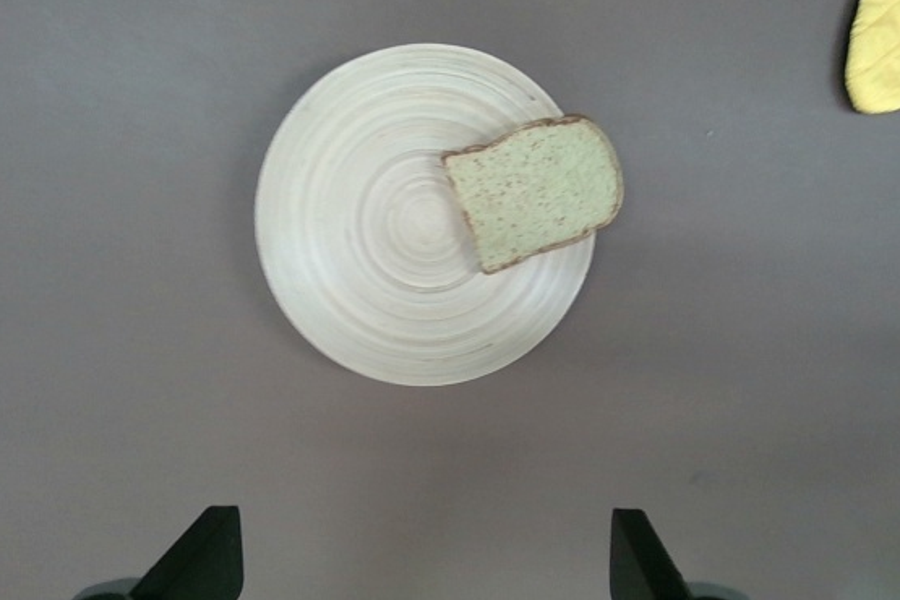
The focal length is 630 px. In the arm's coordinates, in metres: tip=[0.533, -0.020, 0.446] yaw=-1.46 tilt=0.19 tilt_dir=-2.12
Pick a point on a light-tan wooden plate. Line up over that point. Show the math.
Light-tan wooden plate: at (362, 221)
Spot straight below the gripper: (384, 282)
Offset right in the picture: about -0.017 m
Offset up in the picture: about 0.058 m
Picture right, in the arm's axes = (cos(yaw), sin(yaw)) = (cos(-1.46), sin(-1.46)) = (0.111, -0.994)
Picture up, in the arm's axes = (-sin(yaw), cos(yaw)) = (0.994, 0.111)
Move = offset right * picture right + offset up * picture up = -0.017 * (0.111, -0.994) + 0.058 * (0.994, 0.111) = (0.056, 0.023) m
Goal = tip + move = (0.533, -0.020) + (0.056, 0.023) = (0.589, 0.003) m
Length of the move = sqrt(0.056^2 + 0.023^2) = 0.061 m
Lined up before moving (within 0.02 m)? 0.061 >= 0.02, so no
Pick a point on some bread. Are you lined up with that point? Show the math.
Bread: at (534, 192)
Spot straight below the gripper: (384, 282)
Offset right in the picture: about 0.136 m
Offset up in the picture: about 0.081 m
Picture right, in the arm's axes = (cos(yaw), sin(yaw)) = (cos(-1.46), sin(-1.46)) = (0.111, -0.994)
Picture up, in the arm's axes = (-sin(yaw), cos(yaw)) = (0.994, 0.111)
Move = offset right * picture right + offset up * picture up = 0.136 * (0.111, -0.994) + 0.081 * (0.994, 0.111) = (0.096, -0.126) m
Goal = tip + move = (0.533, -0.020) + (0.096, -0.126) = (0.629, -0.146) m
Length of the move = sqrt(0.096^2 + (-0.126)^2) = 0.158 m
Lined up (within 0.02 m)? 0.158 >= 0.02, so no
